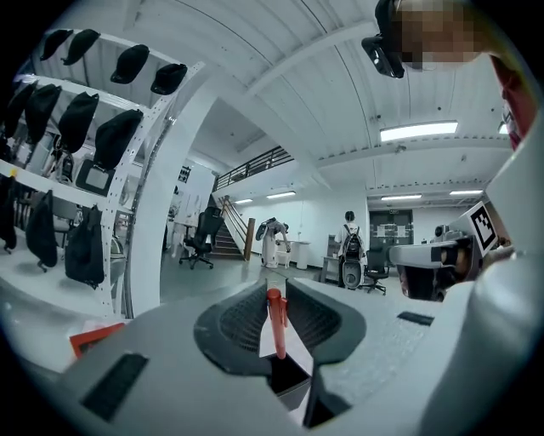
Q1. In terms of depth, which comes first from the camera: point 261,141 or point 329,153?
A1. Should be point 329,153.

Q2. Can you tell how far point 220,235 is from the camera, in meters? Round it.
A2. 3.9 m or so.

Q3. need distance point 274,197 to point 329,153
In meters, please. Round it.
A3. Just about 2.7 m.

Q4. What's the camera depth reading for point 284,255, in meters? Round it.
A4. That's 3.6 m.

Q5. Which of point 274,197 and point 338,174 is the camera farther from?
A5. Point 274,197 is farther.

